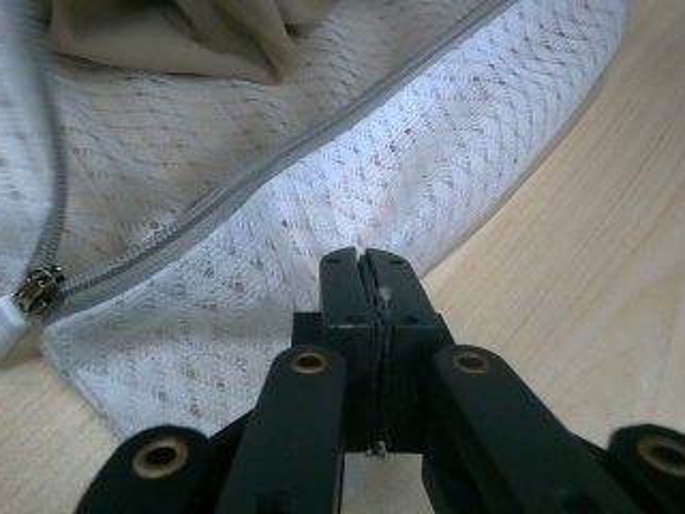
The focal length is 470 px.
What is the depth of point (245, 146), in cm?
12.6
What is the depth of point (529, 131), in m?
0.142
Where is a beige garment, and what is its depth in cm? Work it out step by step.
Position in the image: (215, 37)
Opposite edges: (50, 41), (292, 41)
Span in pixels = 292 - 50 = 242 px
Real span ≈ 7.0 cm
Distance from the camera = focal length * real span / span in pixels = 470 * 7.0 / 242 = 13.6 cm
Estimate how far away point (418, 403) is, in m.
0.075
